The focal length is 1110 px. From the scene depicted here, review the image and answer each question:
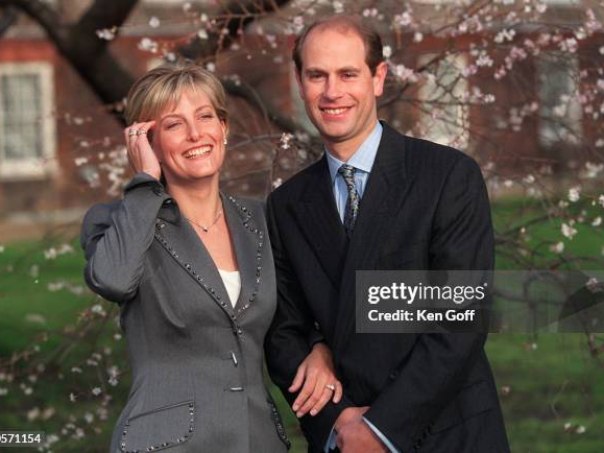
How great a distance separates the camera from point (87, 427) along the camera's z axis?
703cm

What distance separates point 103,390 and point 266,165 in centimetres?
167

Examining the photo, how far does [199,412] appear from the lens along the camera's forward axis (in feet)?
11.3

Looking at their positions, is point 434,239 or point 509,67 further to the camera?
point 509,67

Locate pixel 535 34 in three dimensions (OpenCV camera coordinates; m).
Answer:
(1.36, -1.12, 6.48)

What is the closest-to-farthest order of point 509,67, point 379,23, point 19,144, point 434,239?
point 434,239 → point 509,67 → point 379,23 → point 19,144

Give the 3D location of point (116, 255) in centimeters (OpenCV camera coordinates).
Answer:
(-56, 9, 337)

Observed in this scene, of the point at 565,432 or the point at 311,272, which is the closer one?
the point at 311,272

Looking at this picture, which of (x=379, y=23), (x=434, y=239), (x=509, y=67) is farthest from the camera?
(x=379, y=23)

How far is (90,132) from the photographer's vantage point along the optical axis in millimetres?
14780

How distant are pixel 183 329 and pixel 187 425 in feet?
0.96

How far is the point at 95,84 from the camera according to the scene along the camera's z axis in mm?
7925

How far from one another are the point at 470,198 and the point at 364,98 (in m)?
0.49

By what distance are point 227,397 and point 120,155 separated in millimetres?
3628

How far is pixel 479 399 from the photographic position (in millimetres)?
3465

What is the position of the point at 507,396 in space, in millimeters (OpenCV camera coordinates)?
(1491, 1230, 8060)

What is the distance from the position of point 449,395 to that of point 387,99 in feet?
9.96

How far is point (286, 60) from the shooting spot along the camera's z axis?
7754 mm

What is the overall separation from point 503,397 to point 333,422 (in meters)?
4.83

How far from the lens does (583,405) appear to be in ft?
25.7

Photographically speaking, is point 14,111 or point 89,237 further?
point 14,111

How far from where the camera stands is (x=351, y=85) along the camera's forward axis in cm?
356

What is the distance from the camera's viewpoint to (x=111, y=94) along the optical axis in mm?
7882
